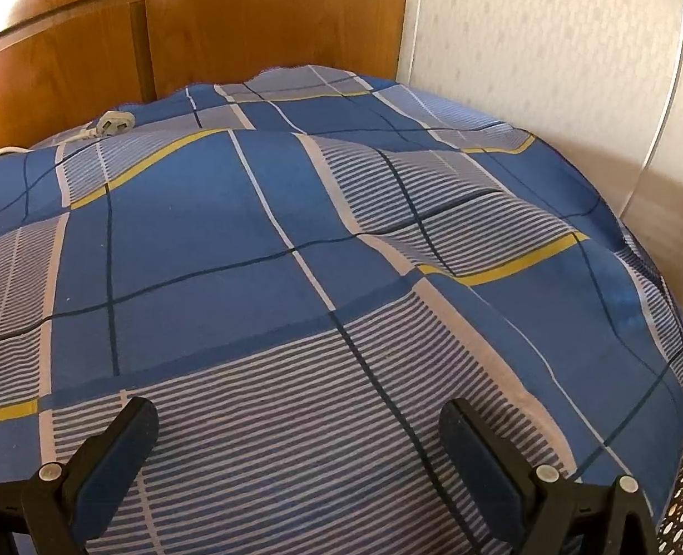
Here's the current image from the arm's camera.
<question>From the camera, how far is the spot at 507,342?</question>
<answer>Roughly 4.7 in from the viewpoint.</answer>
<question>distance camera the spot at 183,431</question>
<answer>That's 4.0 in.</answer>
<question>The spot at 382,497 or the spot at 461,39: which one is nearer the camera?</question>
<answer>The closer one is the spot at 382,497.</answer>
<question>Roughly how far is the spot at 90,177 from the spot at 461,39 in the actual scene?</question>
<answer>roughly 19.0 in</answer>
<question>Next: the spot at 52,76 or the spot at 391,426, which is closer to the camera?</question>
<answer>The spot at 391,426 is the nearer one.</answer>
